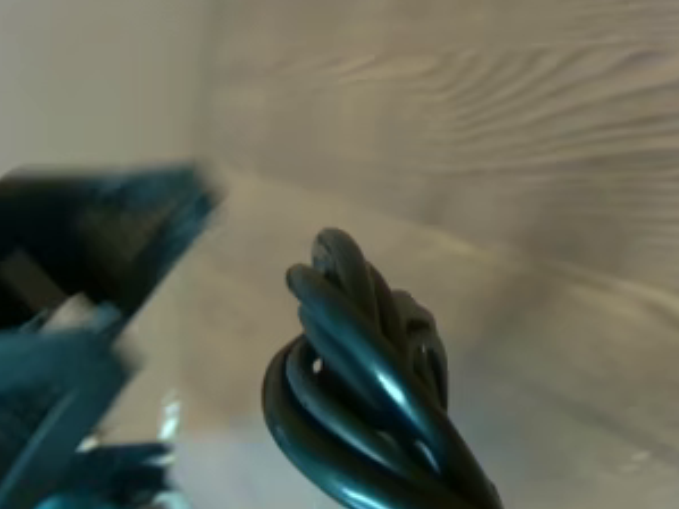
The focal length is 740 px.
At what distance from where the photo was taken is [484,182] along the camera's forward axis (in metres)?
0.481

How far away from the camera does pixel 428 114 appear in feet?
1.772

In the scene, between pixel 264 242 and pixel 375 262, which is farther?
pixel 264 242

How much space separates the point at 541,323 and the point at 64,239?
27.5 centimetres

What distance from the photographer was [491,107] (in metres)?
0.480

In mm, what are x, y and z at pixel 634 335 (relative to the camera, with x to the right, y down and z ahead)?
(154, 42, 369)

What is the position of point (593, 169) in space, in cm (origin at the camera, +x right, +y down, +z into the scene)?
(14.2, -4.7, 40.3)

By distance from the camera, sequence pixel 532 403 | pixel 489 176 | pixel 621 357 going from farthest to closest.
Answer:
1. pixel 489 176
2. pixel 532 403
3. pixel 621 357

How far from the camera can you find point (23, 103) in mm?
857

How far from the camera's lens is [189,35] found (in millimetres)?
928

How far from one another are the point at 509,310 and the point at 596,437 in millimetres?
99

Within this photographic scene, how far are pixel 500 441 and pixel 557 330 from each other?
85 millimetres

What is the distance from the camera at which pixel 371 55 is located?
0.616m

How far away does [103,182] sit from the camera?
256 millimetres

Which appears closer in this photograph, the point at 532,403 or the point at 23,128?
the point at 532,403

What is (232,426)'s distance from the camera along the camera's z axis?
81.4cm

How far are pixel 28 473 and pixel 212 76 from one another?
814 mm

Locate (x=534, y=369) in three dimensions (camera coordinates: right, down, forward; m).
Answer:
(0.117, 0.068, 0.429)

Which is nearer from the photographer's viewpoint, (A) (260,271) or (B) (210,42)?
(A) (260,271)

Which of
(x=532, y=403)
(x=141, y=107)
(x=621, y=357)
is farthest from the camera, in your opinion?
(x=141, y=107)

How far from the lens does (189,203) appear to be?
25.8 cm

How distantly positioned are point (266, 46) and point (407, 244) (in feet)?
1.151

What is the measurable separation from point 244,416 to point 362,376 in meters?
0.725
